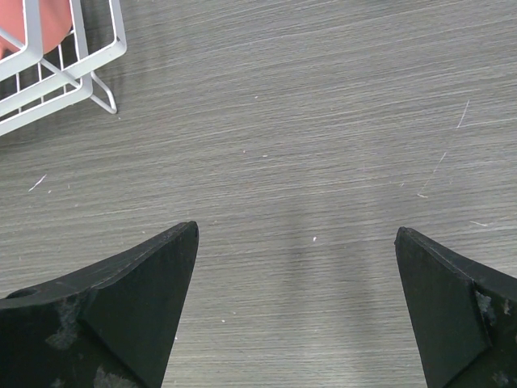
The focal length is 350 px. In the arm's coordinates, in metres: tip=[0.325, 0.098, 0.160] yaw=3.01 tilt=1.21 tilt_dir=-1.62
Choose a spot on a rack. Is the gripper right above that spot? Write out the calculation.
Rack: pixel (55, 88)
Going straight down, the gripper lands at: (337, 270)
Offset right in the picture ≈ -0.250 m
Offset up in the picture ≈ 0.164 m
Picture right, in the arm's axes = (cos(yaw), sin(yaw)) = (cos(3.01), sin(3.01)) = (-0.991, 0.131)
Picture up, in the arm's axes = (-sin(yaw), cos(yaw)) = (-0.131, -0.991)
Move = offset right * picture right + offset up * picture up = -0.250 * (-0.991, 0.131) + 0.164 * (-0.131, -0.991) = (0.226, -0.195) m
New position = tip + move = (0.325, 0.098) + (0.226, -0.195) = (0.551, -0.097) m
Length of the move = sqrt(0.226^2 + (-0.195)^2) = 0.298 m
Lined up (within 0.02 m)? 0.298 >= 0.02, so no
